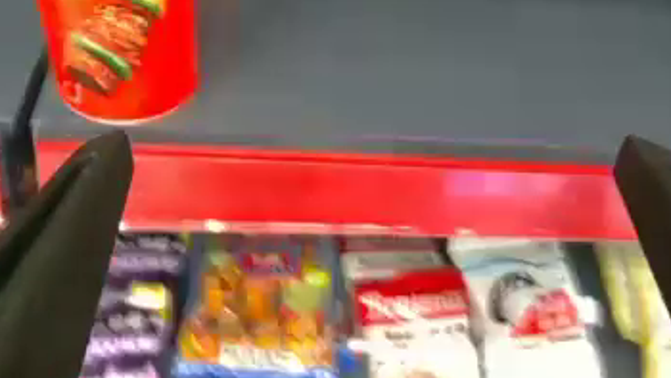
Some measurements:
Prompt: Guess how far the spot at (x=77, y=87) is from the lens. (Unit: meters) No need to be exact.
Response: About 0.27 meters from the camera.

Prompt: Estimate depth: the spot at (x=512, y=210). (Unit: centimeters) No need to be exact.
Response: That's 31 centimeters.

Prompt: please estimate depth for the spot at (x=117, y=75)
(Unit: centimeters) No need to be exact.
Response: The camera is 26 centimeters from the spot at (x=117, y=75).

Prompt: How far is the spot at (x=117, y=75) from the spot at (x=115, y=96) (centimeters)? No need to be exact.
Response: It's about 1 centimeter.

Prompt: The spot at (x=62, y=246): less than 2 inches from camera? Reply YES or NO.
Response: NO

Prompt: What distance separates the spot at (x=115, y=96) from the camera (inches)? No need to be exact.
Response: About 11 inches.

